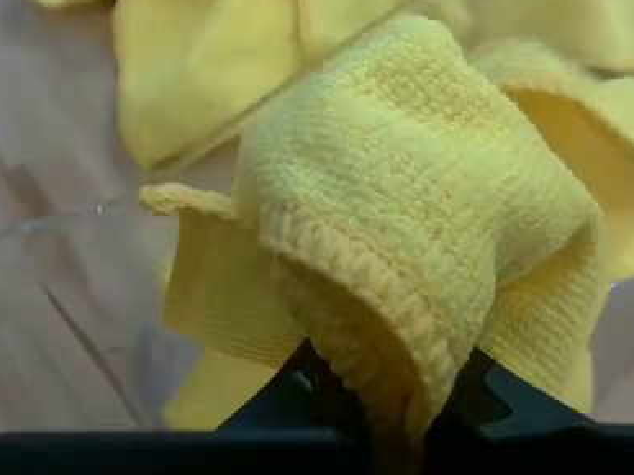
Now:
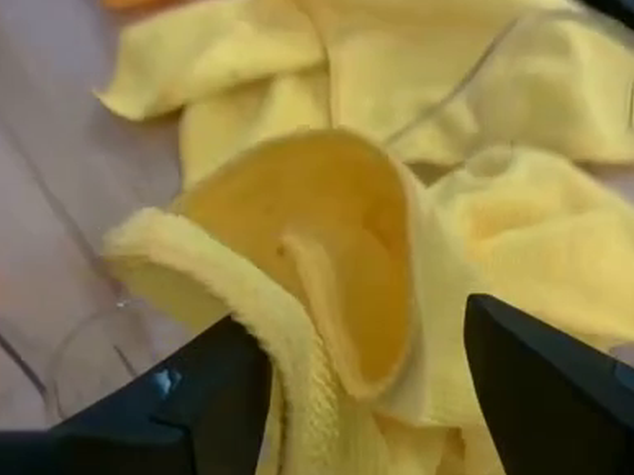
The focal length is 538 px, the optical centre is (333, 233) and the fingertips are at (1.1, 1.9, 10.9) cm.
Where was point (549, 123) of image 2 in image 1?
[559, 20]
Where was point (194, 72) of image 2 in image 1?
out of view
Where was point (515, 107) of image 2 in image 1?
out of view
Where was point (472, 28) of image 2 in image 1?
out of view
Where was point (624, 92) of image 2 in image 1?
out of view
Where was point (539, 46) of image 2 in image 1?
out of view
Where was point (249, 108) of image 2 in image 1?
out of view
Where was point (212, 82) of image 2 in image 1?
out of view
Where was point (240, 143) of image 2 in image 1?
[189, 36]
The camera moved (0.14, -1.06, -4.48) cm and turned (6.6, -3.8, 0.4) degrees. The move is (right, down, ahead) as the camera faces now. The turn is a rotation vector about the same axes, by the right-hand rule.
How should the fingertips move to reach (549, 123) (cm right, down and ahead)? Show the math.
In image 1: (559, 20)
Lens distortion: small
With the camera's turn undone = (559, 20) rotated by (-6.6, 3.8, -0.4) degrees = (591, 82)
Parallax in x = 591 - 549 = 42 px
Pixels from centre = 591 - 333 = 258 px
Depth = (focal length · move right - pixels from centre · move ahead) / parallax = (538 · 0.14 - 258 · (-4.48)) / 42 = (75.32 - (-1155.84)) / 42 = 1231.16 / 42 = 29.3 cm
Right of the camera = (x - centre x) · depth / focal length = (549 - 333) · 29.3 / 538 = 11.8 cm
Down from the camera = (y - centre y) · depth / focal length = (123 - 233) · 29.3 / 538 = -6.0 cm
From the fingertips = (right, down, depth) - fingertips = (11.8, -6.0, 29.3) - (1.1, 1.9, 10.9) = (10.7, -7.9, 18.4) cm
Between the fingers? no
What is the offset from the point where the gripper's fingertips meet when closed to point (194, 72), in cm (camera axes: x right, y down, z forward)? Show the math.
In image 1: out of view, so can't triangulate
Depth ≈ 30.9 cm
Right of the camera = (x - centre x) · depth / focal length = (194 - 333) · 30.9 / 538 = -8.0 cm
Down from the camera = (y - centre y) · depth / focal length = (72 - 233) · 30.9 / 538 = -9.2 cm
From the fingertips = (right, down, depth) - fingertips = (-8.0, -9.2, 30.9) - (1.1, 1.9, 10.9) = (-9.1, -11.1, 20.0) cm
Between the fingers? no
